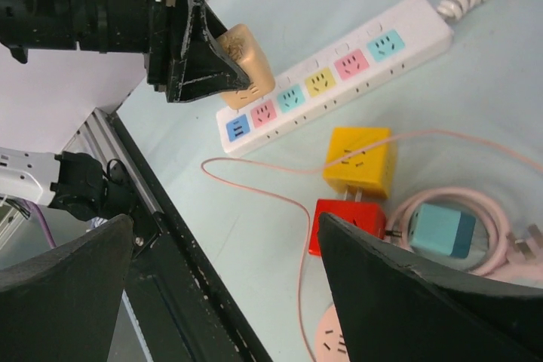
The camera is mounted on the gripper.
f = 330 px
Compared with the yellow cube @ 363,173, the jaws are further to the left in the image.
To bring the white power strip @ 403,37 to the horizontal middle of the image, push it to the left.
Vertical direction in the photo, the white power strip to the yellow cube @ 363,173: down.
